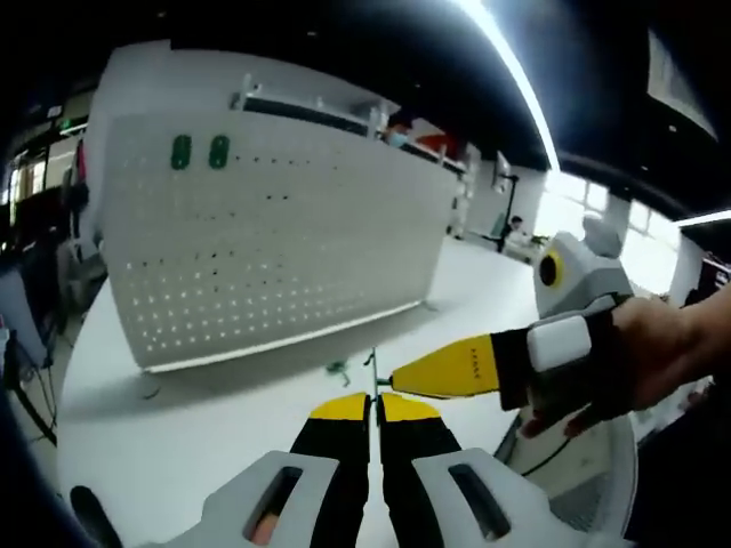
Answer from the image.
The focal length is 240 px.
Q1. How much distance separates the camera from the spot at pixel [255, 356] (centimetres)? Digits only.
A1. 36.8

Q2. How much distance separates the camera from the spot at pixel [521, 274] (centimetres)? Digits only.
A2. 130.0

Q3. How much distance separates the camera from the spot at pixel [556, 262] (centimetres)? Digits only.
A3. 13.3

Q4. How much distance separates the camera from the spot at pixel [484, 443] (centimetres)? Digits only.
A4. 26.3

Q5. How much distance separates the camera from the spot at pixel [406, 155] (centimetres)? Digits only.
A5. 43.1

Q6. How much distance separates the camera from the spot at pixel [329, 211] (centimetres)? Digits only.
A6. 37.6

